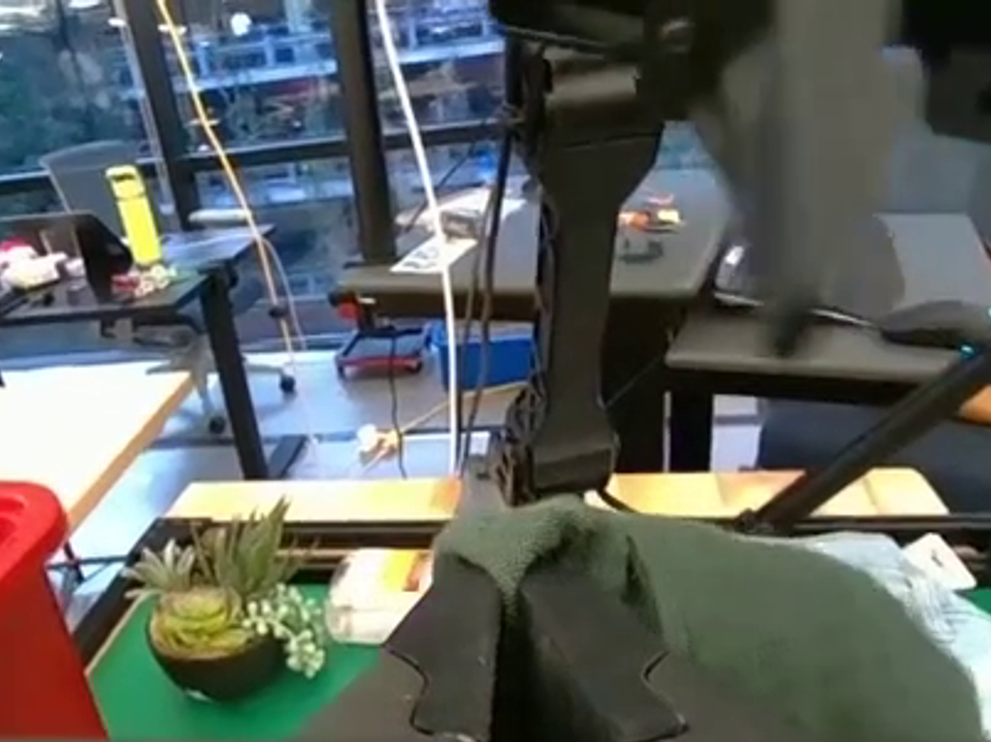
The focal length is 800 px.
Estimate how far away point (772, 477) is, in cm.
75.8
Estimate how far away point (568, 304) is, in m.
0.51
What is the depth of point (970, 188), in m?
1.38
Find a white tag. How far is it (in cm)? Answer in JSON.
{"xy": [930, 553], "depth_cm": 58.6}
